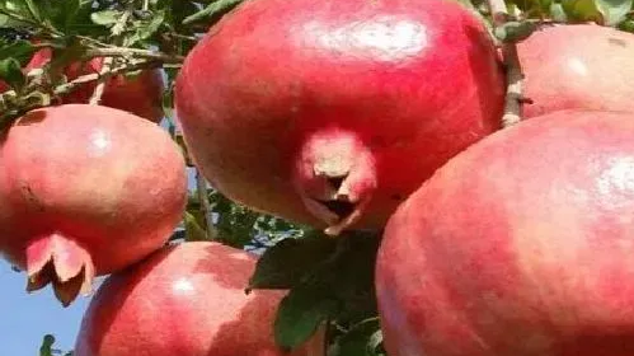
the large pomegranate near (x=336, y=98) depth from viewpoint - 0.621 m.
